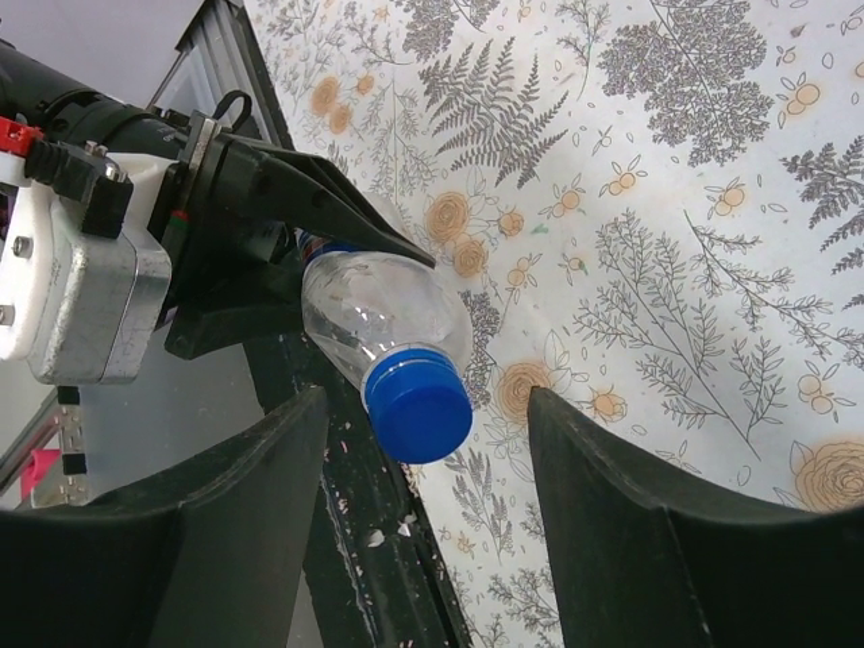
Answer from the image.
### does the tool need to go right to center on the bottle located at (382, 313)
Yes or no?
no

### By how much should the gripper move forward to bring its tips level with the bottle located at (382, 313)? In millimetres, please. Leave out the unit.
40

